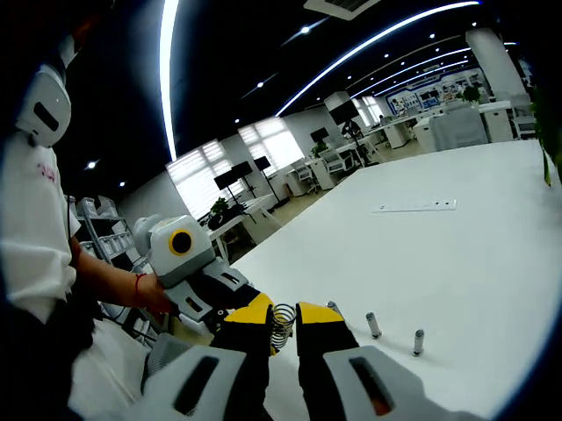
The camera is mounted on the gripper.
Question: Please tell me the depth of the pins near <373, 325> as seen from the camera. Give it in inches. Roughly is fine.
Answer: 8 inches

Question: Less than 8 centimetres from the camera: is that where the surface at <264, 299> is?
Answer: no

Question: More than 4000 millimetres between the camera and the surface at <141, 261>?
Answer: no

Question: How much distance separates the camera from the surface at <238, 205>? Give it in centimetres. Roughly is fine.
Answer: 240 centimetres

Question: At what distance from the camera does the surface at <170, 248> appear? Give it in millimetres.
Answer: 162 millimetres

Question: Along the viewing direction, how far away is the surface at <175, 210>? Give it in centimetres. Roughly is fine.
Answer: 406 centimetres

